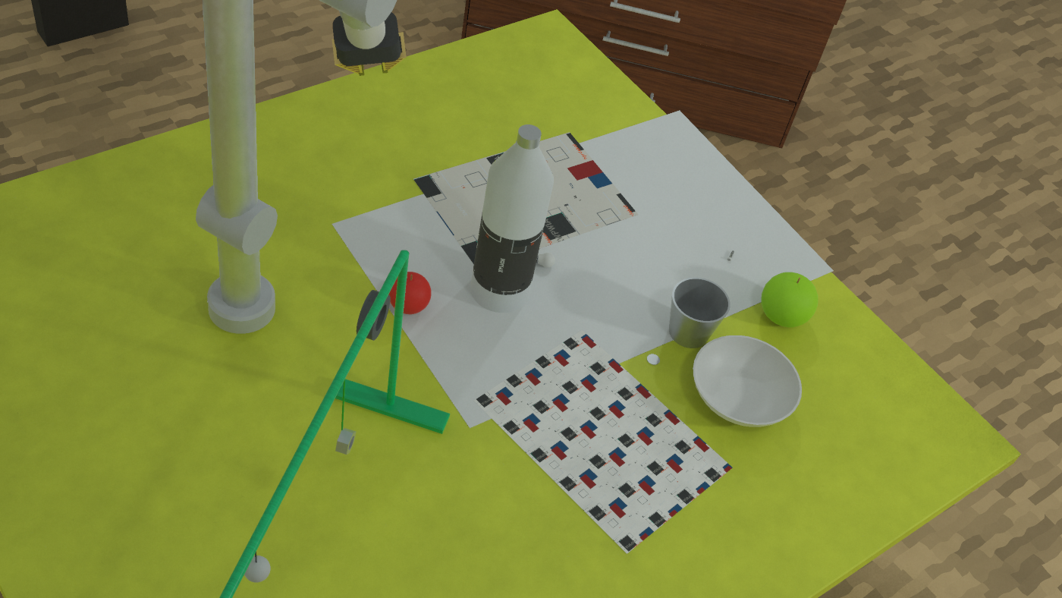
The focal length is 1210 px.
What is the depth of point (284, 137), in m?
1.933
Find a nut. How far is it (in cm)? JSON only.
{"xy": [345, 441], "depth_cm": 135.3}
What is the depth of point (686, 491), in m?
1.603
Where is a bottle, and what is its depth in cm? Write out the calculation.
Position in the image: (512, 225)
Edges: (482, 211), (544, 225)
Size in the image = sqrt((544 - 482)^2 + (225 - 211)^2) = 64 px
Actual size ≈ 8.5 cm
Distance = focal length * actual size / size in the image = 1210 * 8.5 / 64 = 160.7 cm
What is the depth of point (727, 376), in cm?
173.7
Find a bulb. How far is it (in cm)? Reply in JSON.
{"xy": [545, 259], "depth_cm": 181.4}
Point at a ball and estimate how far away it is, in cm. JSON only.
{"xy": [258, 569], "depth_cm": 115.7}
